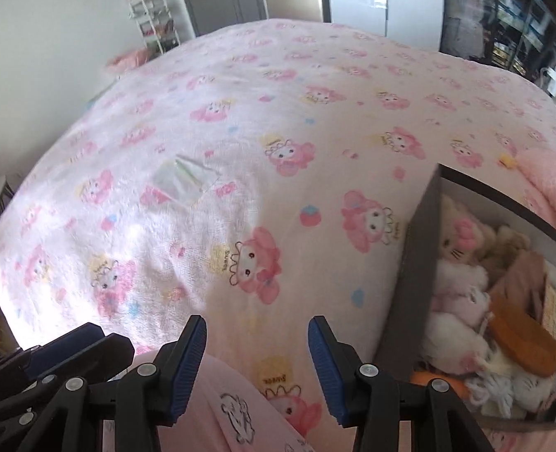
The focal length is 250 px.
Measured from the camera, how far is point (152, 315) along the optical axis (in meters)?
0.263

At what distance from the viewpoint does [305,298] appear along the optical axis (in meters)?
0.265

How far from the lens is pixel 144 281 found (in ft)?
0.953

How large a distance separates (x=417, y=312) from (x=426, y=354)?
0.039 meters

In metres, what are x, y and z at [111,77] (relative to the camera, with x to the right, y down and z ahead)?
(-1.294, -1.267, 1.488)

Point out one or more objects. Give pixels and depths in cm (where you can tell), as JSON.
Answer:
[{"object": "clear packet", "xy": [181, 177]}, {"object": "bed", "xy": [300, 96], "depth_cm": 50.0}, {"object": "box", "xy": [416, 270], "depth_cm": 21.5}, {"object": "comb", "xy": [523, 336]}]

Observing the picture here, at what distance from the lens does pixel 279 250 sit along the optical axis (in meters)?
0.301

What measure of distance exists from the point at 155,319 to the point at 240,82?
0.559 meters

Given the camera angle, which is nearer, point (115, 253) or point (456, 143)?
point (115, 253)

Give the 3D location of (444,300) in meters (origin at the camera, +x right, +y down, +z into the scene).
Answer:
(0.151, 0.062, 0.186)

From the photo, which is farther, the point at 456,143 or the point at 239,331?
the point at 456,143

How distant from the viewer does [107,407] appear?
5.0cm

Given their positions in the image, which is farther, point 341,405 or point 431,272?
point 431,272

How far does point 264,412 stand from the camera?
0.153 m

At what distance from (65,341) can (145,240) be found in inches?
9.52

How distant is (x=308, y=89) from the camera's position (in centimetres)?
51.9

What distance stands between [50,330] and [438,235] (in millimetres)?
511

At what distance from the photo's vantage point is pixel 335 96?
499mm
